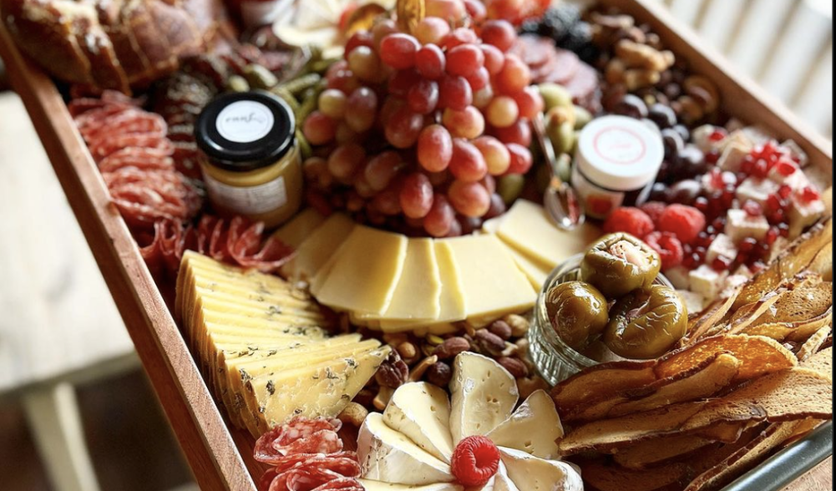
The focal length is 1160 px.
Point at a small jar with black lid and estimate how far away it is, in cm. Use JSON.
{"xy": [250, 156], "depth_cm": 56.8}
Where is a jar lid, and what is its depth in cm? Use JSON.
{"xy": [245, 130], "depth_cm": 58.0}
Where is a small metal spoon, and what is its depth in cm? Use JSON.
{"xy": [558, 187], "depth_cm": 62.5}
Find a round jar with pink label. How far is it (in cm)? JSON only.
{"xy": [615, 164], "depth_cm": 60.9}
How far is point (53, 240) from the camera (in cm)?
74.2
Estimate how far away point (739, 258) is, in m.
0.597
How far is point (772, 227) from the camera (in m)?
0.602
